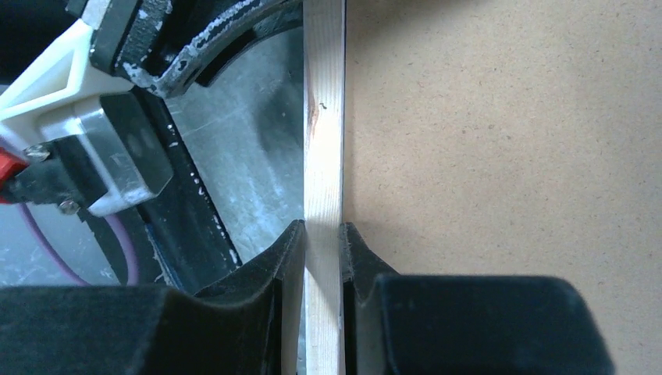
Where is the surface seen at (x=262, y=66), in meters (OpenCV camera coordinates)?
(-0.048, -0.077, 0.218)

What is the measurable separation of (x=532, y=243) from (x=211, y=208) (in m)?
0.21

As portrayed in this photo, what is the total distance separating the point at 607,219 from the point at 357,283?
170 mm

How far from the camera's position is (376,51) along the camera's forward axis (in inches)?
7.18

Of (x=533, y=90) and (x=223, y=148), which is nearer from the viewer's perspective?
(x=533, y=90)

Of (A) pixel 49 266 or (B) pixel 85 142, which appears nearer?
(B) pixel 85 142

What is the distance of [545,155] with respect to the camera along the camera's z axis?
0.588 feet

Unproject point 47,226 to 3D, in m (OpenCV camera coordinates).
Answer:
(-0.257, 0.036, 0.297)

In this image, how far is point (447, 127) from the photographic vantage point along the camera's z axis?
0.613 ft

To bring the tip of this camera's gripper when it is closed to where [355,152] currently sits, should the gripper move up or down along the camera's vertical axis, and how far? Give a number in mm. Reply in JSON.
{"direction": "up", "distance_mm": 38}

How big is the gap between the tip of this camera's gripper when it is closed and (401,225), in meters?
0.07

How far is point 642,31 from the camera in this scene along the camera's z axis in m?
0.16

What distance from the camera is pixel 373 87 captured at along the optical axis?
0.19 meters

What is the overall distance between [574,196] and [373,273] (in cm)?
15.1

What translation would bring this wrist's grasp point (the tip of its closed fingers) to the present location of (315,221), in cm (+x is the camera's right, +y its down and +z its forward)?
(-0.6, 0.1, 3.6)

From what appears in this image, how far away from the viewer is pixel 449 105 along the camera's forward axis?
0.603 ft

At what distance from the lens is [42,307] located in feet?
0.10

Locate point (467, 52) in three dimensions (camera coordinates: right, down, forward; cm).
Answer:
(6.7, -6.9, 17.4)

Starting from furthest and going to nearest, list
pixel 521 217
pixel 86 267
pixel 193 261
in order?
pixel 86 267 → pixel 193 261 → pixel 521 217

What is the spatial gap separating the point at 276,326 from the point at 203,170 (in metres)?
0.20

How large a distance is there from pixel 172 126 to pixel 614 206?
0.28 metres

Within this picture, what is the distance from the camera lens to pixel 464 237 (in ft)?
0.64

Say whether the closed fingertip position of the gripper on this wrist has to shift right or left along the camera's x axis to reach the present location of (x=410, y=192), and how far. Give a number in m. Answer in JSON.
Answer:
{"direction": "right", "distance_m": 0.048}

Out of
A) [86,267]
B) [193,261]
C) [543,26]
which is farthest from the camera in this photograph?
[86,267]

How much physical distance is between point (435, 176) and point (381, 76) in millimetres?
64

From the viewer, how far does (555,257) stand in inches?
7.36

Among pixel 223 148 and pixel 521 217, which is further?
pixel 223 148
